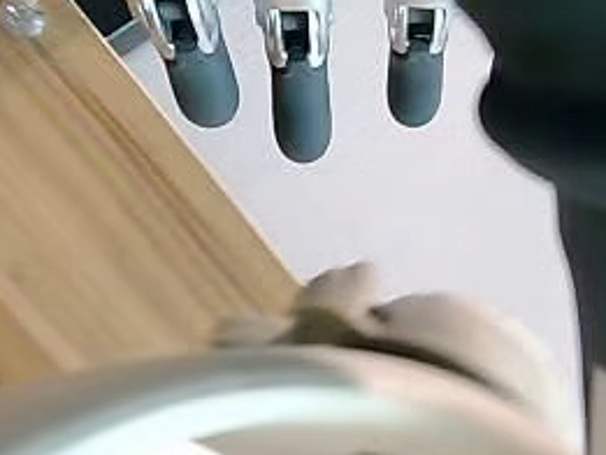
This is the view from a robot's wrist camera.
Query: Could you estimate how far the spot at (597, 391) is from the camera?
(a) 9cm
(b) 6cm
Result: b
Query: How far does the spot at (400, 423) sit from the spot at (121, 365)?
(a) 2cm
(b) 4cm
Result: b
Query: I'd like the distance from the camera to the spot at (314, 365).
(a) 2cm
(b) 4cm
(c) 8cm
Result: c
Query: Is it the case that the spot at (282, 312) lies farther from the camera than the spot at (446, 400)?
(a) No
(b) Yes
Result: b
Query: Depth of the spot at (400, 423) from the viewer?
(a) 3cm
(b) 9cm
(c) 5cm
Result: b
